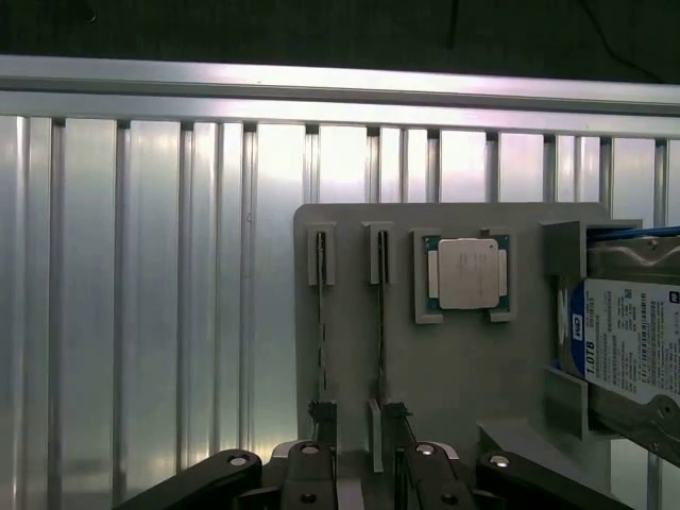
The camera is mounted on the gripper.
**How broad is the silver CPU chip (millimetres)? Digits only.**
37

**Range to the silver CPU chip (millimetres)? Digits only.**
254

